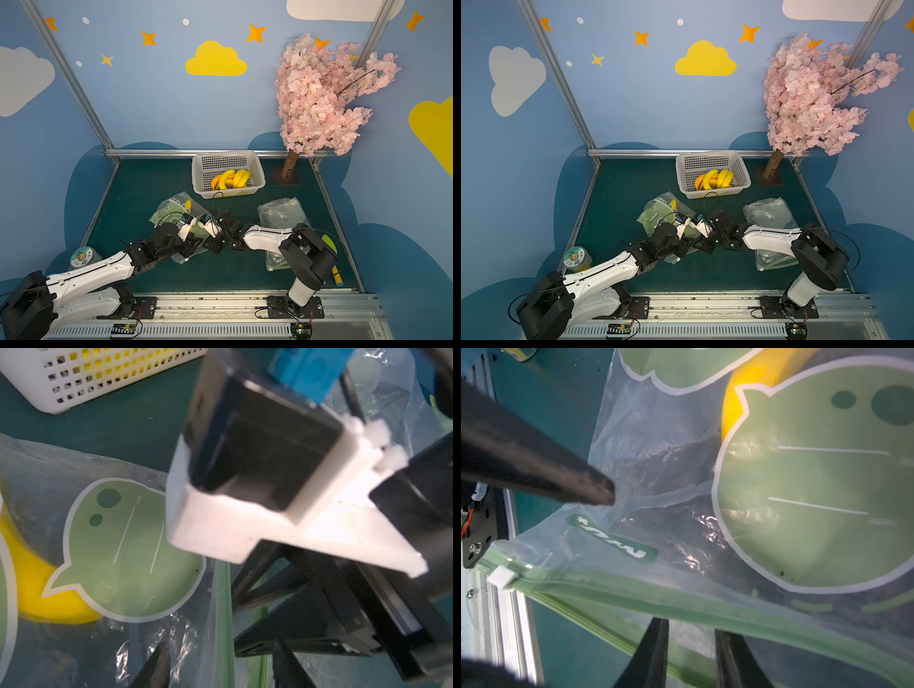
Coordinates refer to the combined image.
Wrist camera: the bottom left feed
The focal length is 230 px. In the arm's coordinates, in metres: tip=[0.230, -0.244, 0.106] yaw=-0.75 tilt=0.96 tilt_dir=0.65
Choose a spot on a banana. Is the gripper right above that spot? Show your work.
Banana: at (30, 576)
Spot straight below the gripper: (194, 632)
Offset right in the image: about -0.107 m
Offset up in the image: about 0.030 m
Image right, in the arm's axes = (cos(yaw), sin(yaw)) = (cos(-0.75), sin(-0.75)) = (0.732, -0.682)
Image up, in the arm's axes = (-sin(yaw), cos(yaw)) = (0.682, 0.732)
Move = offset right * image right + offset up * image up = -0.107 * (0.732, -0.682) + 0.030 * (0.682, 0.732) = (-0.058, 0.095) m
Target = tip + move = (0.230, -0.244) + (-0.058, 0.095) = (0.172, -0.149) m
Length of the move = sqrt((-0.058)^2 + 0.095^2) = 0.111 m
Lined up (within 0.02 m)? 0.111 >= 0.02, so no
